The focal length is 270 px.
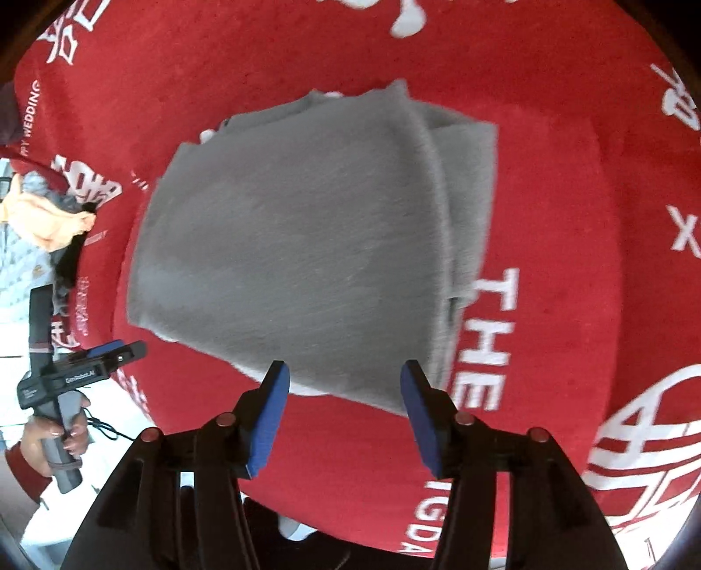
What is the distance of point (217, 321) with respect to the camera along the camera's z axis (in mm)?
215

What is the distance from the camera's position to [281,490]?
20.9cm

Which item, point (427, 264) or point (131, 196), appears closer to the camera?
point (427, 264)

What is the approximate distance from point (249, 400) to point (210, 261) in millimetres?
170

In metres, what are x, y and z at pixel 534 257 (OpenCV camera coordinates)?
(0.134, -0.029, 0.153)

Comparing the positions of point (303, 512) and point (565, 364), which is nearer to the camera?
point (565, 364)

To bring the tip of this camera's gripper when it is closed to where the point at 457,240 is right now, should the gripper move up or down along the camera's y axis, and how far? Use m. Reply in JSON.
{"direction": "up", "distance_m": 0.071}

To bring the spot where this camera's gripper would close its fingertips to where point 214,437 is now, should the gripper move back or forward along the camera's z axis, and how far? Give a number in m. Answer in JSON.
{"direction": "back", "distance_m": 0.062}

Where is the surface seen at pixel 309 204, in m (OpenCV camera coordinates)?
(-0.024, -0.064, 0.174)

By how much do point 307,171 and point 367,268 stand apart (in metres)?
0.09

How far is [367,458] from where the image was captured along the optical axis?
0.586ft

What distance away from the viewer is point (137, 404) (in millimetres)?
341

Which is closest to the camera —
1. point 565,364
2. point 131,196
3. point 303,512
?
point 565,364

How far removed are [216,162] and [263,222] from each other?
12.7 centimetres

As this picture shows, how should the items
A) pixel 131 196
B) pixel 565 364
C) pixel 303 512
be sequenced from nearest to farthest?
pixel 565 364, pixel 303 512, pixel 131 196

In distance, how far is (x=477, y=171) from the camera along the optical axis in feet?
0.48

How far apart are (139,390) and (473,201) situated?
50.0 centimetres

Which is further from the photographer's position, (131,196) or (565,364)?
(131,196)

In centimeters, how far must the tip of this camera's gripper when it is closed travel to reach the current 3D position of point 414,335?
4.4

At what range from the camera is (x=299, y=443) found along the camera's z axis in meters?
0.20

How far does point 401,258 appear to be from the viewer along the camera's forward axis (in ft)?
0.47

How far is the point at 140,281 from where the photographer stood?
0.26 m

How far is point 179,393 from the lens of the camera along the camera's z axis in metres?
0.27

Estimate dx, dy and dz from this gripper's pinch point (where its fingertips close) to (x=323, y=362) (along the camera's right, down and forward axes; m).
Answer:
(-0.014, 0.004, 0.038)

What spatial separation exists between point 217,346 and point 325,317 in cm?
11.4

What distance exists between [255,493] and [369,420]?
0.572ft

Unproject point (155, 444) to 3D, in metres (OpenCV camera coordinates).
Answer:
(-0.061, 0.047, 0.061)
